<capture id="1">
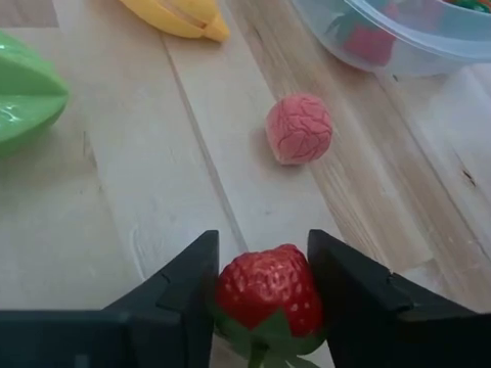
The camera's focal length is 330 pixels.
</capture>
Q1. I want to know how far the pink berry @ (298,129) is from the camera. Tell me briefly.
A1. Maybe 13.1 centimeters.

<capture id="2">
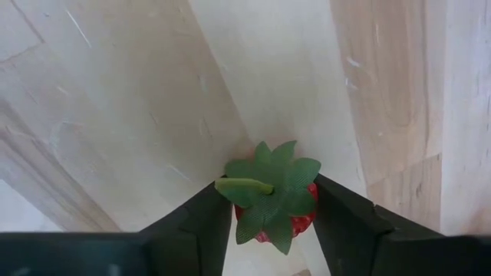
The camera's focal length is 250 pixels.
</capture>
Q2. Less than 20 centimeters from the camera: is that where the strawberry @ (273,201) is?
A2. yep

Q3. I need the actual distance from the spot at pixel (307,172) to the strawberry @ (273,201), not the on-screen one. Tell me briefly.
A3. They're about 1.6 centimeters apart.

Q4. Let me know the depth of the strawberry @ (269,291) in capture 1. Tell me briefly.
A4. Looks like 8.5 centimeters.

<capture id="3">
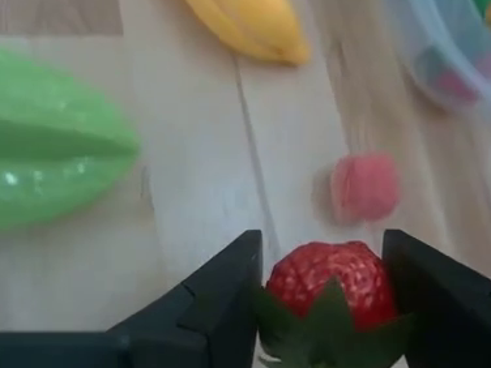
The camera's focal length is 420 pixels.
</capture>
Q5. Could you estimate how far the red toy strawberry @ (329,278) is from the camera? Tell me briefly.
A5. Depth: 8.5 centimeters.

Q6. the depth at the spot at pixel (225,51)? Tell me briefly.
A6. That's 17.8 centimeters.

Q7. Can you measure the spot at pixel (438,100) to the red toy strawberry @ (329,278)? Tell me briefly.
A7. 15.4 centimeters

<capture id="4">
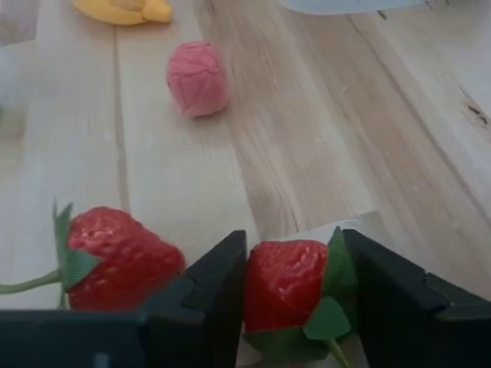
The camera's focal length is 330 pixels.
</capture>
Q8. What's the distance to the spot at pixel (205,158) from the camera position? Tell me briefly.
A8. It's roughly 13.6 centimeters from the lens.

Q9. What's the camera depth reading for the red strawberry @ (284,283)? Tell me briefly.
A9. The depth is 8.6 centimeters.

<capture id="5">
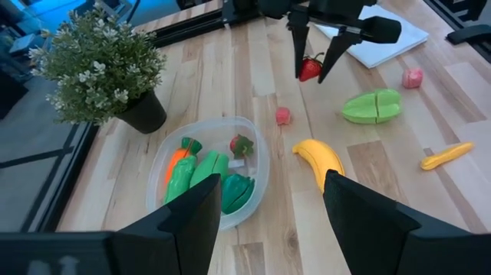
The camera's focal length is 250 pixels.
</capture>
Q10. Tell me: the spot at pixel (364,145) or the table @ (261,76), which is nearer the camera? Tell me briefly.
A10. It's the spot at pixel (364,145).

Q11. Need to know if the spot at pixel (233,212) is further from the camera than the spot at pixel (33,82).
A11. nope

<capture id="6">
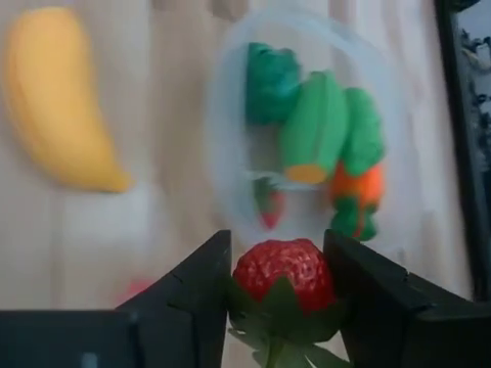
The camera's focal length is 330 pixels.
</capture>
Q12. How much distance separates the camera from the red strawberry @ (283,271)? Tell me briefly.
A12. The red strawberry @ (283,271) sits about 8.7 centimeters away.

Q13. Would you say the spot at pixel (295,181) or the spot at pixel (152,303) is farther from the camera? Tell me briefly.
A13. That would be the spot at pixel (295,181).

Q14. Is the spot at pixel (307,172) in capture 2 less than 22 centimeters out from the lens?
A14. yep

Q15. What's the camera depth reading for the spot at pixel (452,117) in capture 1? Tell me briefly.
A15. Its depth is about 21.3 centimeters.

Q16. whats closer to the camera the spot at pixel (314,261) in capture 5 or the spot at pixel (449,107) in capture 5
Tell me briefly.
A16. The spot at pixel (314,261) in capture 5 is in front.

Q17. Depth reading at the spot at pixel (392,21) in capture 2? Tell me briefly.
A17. Roughly 9.2 centimeters.

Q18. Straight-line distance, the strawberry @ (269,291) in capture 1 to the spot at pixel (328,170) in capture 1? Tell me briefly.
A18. 8.7 centimeters

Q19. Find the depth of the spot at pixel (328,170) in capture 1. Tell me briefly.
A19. It's 15.7 centimeters away.

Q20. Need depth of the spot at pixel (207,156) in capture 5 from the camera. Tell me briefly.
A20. The spot at pixel (207,156) in capture 5 sits about 35.1 centimeters away.

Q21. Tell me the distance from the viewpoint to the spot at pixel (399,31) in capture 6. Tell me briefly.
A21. Its depth is about 39.1 centimeters.

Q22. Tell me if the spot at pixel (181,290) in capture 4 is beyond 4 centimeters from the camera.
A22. yep

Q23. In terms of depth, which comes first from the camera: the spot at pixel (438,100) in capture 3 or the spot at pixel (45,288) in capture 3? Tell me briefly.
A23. That would be the spot at pixel (45,288) in capture 3.

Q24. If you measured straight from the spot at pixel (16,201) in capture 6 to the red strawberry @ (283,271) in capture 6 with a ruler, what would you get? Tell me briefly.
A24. Roughly 13.8 centimeters in a straight line.

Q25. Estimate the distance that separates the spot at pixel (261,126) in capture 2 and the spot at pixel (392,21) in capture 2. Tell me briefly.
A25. Around 6.3 centimeters.

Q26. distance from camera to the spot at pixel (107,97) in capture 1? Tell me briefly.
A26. The spot at pixel (107,97) in capture 1 sits about 13.2 centimeters away.

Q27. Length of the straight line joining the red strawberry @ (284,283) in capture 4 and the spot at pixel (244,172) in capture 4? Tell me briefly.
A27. They're about 5.5 centimeters apart.

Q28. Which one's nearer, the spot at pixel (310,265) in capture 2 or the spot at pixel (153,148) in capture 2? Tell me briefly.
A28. The nearer one is the spot at pixel (153,148) in capture 2.

